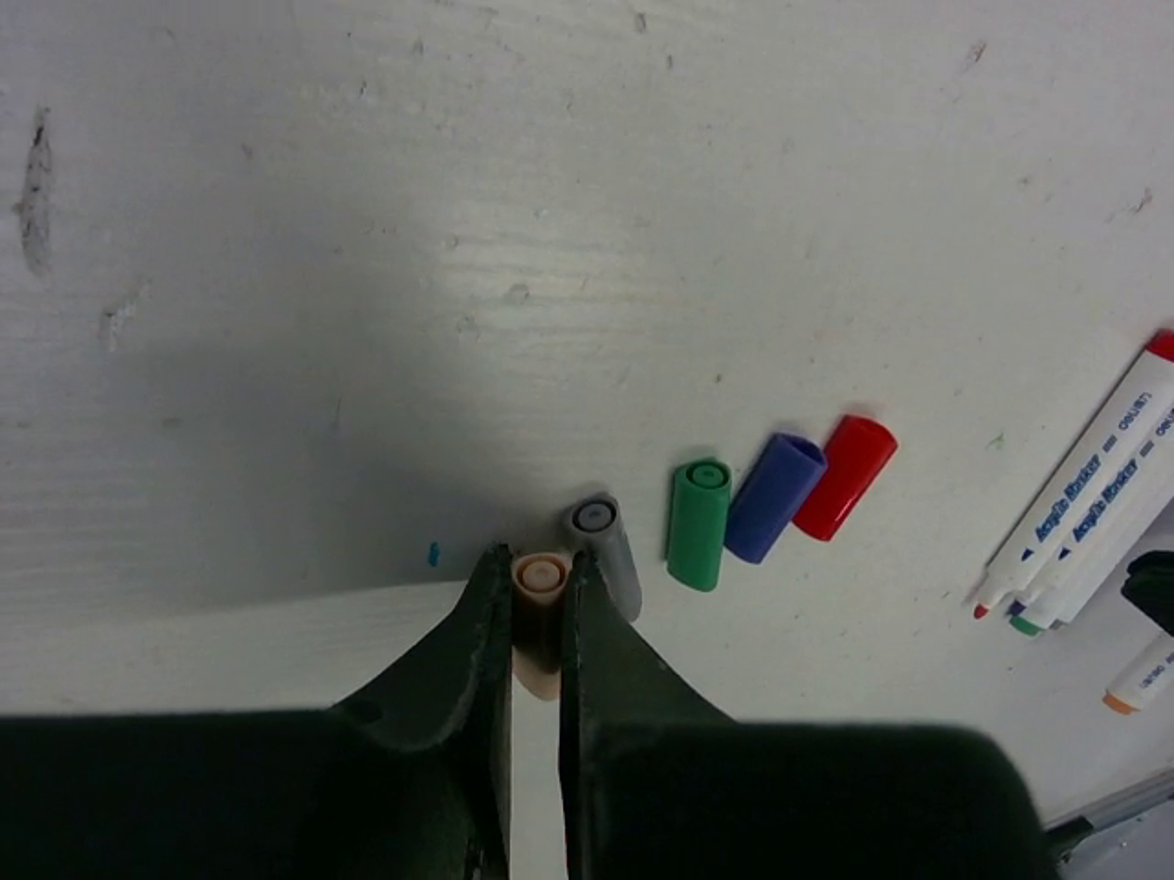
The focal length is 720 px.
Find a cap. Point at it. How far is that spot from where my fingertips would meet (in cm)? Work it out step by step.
Where the fingertips would meet: pixel (558, 564), depth ≈ 14.8 cm
Cap: pixel (857, 450), depth ≈ 16.5 cm
Forward = object depth − fingertip depth = 16.5 − 14.8 = 1.7 cm
Right of the fingertips ≈ 6.8 cm
Down from the fingertips ≈ -2.3 cm
Total distance = √(forward² + right² + down²) = √(1.7² + 6.8² + (-2.3)²) = 7.4 cm
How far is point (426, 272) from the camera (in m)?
0.108
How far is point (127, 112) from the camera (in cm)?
8.3
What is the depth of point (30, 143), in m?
0.081
